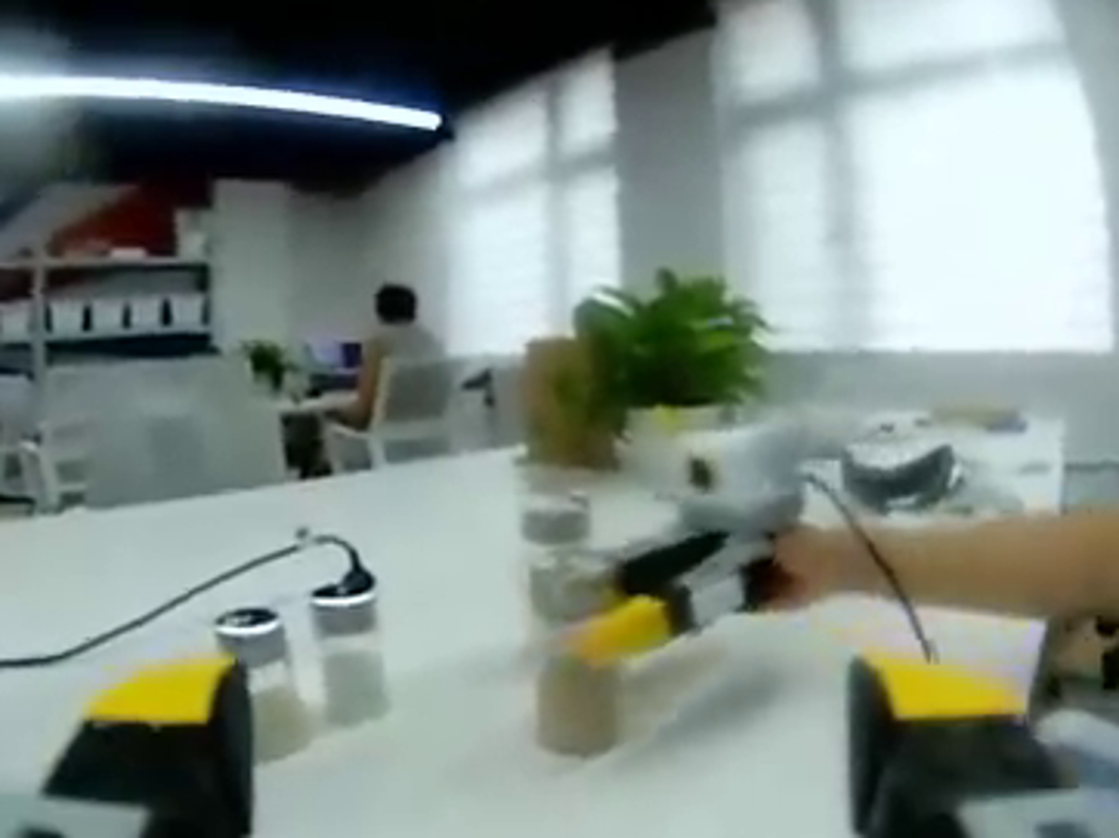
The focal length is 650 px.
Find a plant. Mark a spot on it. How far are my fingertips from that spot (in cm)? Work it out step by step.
Where the fingertips would meet: pixel (540, 632), depth ≈ 12.4 cm
Plant: pixel (681, 344), depth ≈ 106.6 cm
Forward = object depth - fingertip depth = 106.6 - 12.4 = 94.2 cm
Right of the fingertips ≈ 21.8 cm
Down from the fingertips ≈ -11.5 cm
Straight-line distance = √(forward² + right² + down²) = √(94.2² + 21.8² + (-11.5)²) = 97.4 cm
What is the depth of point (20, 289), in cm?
355.9
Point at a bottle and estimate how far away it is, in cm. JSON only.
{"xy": [248, 632], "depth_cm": 32.7}
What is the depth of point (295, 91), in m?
3.578
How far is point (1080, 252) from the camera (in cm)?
169.4
